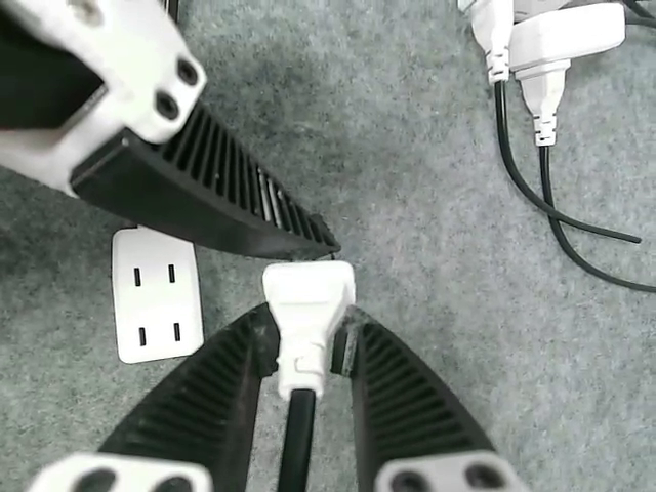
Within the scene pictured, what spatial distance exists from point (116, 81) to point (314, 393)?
0.262 feet

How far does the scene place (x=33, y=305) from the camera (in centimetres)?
18.8

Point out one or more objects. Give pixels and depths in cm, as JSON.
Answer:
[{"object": "held plug", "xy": [306, 302], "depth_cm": 12.3}]

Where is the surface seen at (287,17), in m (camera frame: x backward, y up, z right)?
(-0.219, 0.105, -0.017)

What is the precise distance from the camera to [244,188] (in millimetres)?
113

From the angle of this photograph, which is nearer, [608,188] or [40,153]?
[40,153]

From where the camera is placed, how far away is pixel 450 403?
0.304 ft

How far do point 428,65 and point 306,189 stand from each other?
9.0 cm

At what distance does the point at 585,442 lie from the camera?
253mm

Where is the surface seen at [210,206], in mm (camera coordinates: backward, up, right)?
(-99, 7, -24)

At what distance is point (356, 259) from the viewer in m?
0.22

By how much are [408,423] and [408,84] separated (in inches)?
7.25

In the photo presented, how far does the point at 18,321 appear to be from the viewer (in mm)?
186

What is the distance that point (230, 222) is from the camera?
106mm

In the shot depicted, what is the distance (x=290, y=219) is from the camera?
12.5 cm

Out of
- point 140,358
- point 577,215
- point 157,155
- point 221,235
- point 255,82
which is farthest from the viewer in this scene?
point 577,215

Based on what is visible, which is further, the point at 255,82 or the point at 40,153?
the point at 255,82

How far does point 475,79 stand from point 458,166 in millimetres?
47
